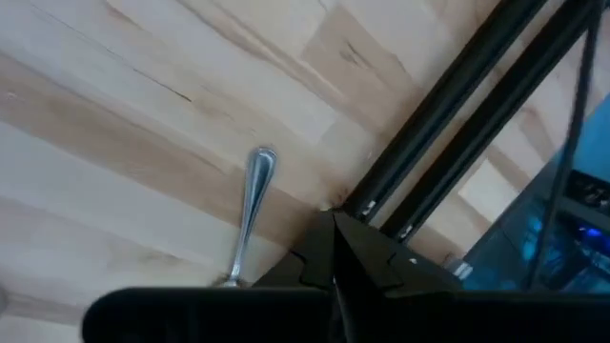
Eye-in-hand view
farther from camera: pixel (167, 60) or pixel (462, 79)?

pixel (462, 79)

farther from camera: pixel (212, 39) or the spoon handle at (250, 206)?

the spoon handle at (250, 206)

farther from camera: pixel (17, 243) or pixel (322, 276)?

pixel (17, 243)

farther from camera: pixel (423, 233) or pixel (66, 219)?

pixel (423, 233)

Measure the spoon handle at (250, 206) to pixel (423, 233), straight line. I need it in metres.

0.178 meters

How much is the distance from pixel (462, 79) to pixel (17, 243) in metres?

0.338 meters

